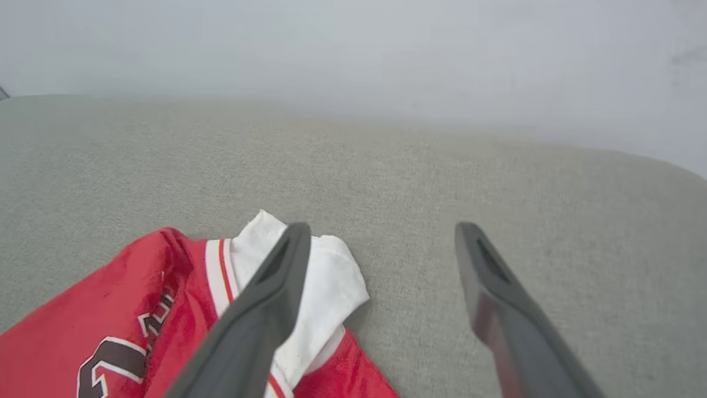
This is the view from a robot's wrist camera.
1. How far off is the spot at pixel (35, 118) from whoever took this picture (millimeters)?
536mm.
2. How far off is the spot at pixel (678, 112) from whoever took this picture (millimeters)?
460mm.
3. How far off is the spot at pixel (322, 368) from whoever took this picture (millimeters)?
236mm.
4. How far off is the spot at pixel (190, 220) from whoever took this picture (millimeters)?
345mm.
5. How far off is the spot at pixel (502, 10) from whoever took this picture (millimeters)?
455mm.
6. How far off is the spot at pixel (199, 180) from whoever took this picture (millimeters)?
384mm.
